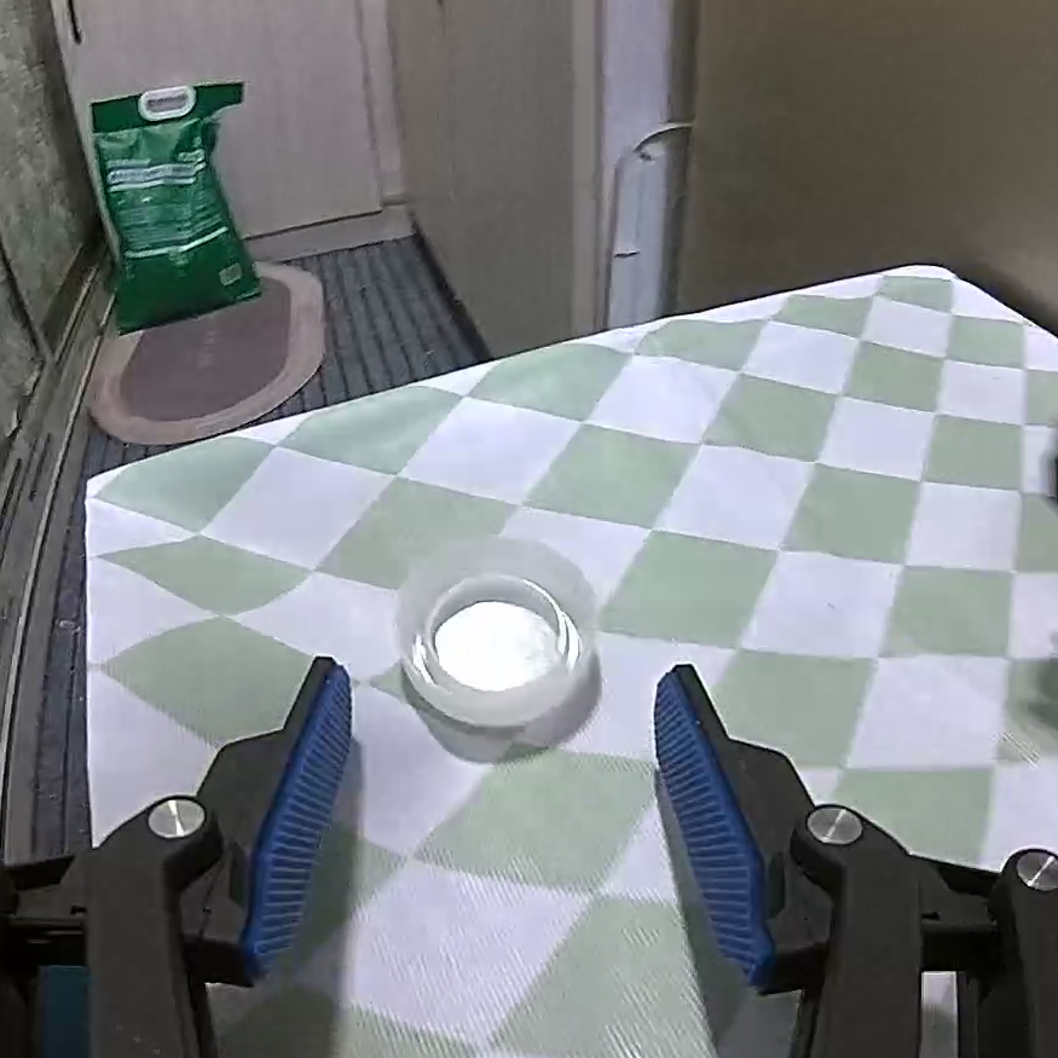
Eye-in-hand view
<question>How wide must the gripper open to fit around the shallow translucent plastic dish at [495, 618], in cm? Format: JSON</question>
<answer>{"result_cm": 4.1}</answer>
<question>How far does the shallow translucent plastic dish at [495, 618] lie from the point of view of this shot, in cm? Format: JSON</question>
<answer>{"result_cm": 15.4}</answer>
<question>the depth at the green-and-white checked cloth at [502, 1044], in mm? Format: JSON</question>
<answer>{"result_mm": 84}</answer>
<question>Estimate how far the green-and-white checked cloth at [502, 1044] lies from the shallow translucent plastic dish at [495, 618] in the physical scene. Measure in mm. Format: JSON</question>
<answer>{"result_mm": 87}</answer>
